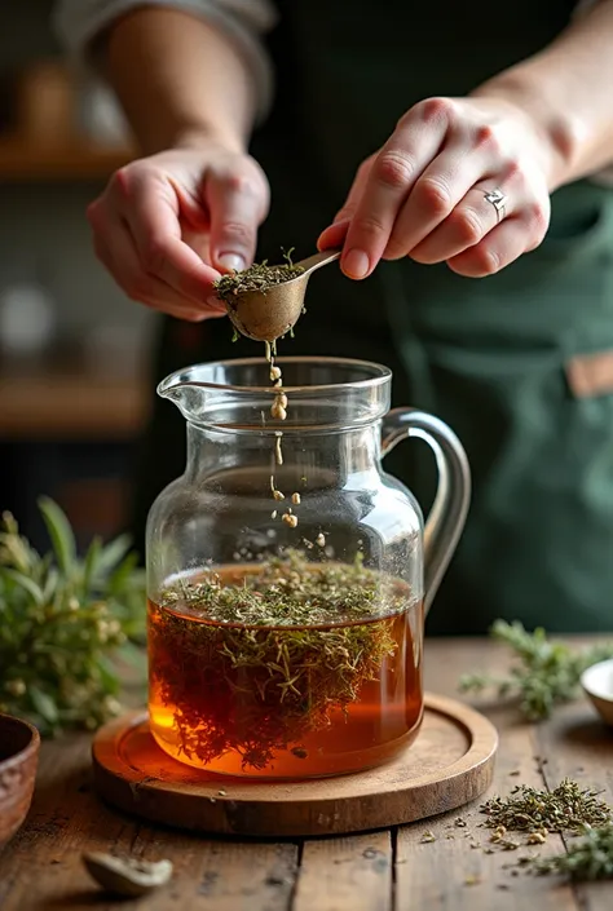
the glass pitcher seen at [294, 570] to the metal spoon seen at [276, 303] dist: 13.5 cm
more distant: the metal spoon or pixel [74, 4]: Pixel [74, 4]
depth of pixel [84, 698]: 110.2 cm
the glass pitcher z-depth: 101.1 cm
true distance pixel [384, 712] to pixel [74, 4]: 55.6 cm
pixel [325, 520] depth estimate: 98.4 cm
